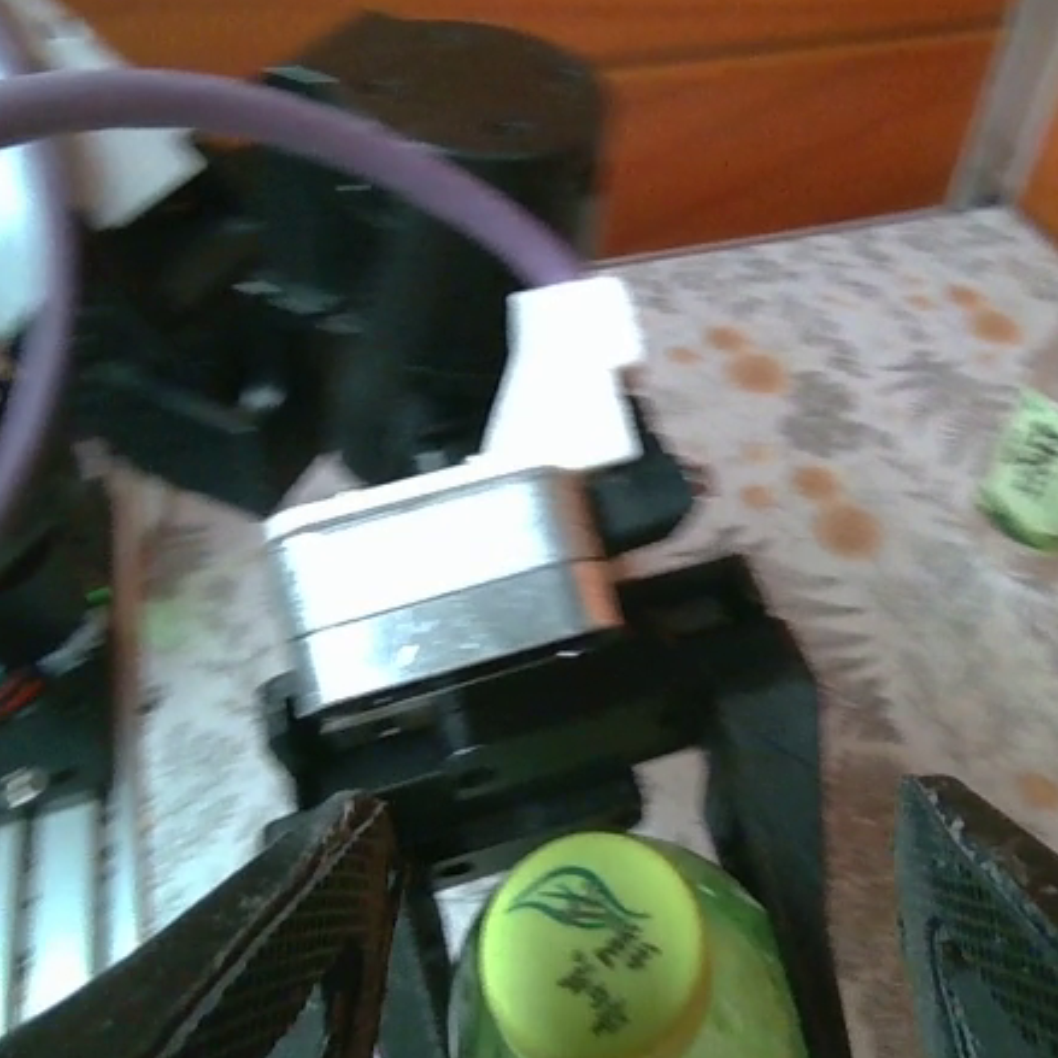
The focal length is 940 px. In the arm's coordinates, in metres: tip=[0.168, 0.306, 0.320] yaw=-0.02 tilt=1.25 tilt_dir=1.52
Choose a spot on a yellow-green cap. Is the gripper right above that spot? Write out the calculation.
Yellow-green cap: at (594, 962)
Where the gripper would land: (628, 934)
Error right in the picture ≈ -0.005 m
Error up in the picture ≈ -0.003 m
Picture right, in the arm's axes = (cos(yaw), sin(yaw)) = (cos(-0.02), sin(-0.02)) = (1.000, -0.020)
Picture up, in the arm's axes = (-sin(yaw), cos(yaw)) = (0.020, 1.000)
Move = error right × picture right + error up × picture up = -0.005 × (1.000, -0.020) + (-0.003) × (0.020, 1.000) = (-0.005, -0.003) m
Target = tip + move = (0.168, 0.306) + (-0.005, -0.003) = (0.163, 0.303) m
Length of the move = √((-0.005)² + (-0.003)²) = 0.006 m
Lined up (within 0.02 m)? 0.006 < 0.02, so yes
